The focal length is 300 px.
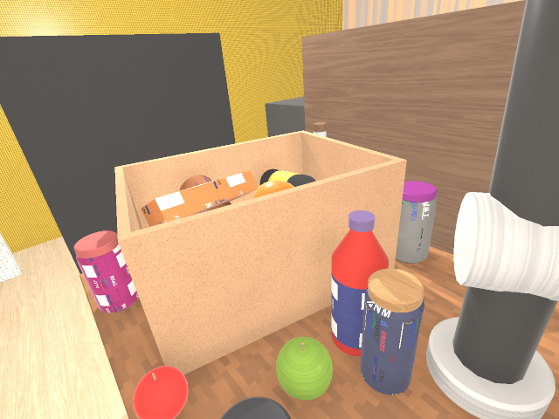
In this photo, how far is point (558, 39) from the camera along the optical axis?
21.9 centimetres

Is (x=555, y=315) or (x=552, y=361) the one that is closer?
(x=552, y=361)

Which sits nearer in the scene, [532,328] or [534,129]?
[534,129]

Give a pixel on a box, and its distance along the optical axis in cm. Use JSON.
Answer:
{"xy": [198, 198], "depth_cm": 43.4}

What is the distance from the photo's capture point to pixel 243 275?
38.7 centimetres

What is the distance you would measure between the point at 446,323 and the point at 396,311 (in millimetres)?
160

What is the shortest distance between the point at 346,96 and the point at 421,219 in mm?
404

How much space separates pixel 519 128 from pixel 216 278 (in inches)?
13.40

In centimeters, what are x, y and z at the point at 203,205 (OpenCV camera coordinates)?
(-11.2, -0.6, 43.6)

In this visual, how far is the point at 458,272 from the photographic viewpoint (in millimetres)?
310

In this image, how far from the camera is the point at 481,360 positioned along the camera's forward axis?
32.5 centimetres

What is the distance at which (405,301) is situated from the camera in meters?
0.292

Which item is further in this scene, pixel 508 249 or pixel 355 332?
pixel 355 332

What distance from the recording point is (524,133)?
24.6cm

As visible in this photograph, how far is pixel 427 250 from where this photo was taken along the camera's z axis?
56.5 centimetres

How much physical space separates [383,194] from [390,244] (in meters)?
0.106

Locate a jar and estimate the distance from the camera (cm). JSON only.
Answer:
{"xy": [106, 271], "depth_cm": 47.8}

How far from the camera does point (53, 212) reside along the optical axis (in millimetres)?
819

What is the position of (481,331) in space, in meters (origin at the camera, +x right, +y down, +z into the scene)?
(0.213, 0.128, 0.314)
